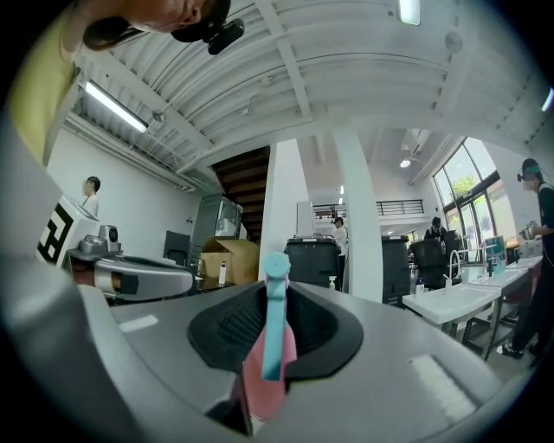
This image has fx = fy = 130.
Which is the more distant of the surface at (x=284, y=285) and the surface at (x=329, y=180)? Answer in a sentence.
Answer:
The surface at (x=329, y=180) is the more distant one.
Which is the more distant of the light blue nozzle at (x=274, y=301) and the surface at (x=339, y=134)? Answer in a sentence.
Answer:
The surface at (x=339, y=134) is the more distant one.
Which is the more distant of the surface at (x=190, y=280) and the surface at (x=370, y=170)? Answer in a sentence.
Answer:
The surface at (x=370, y=170) is the more distant one.
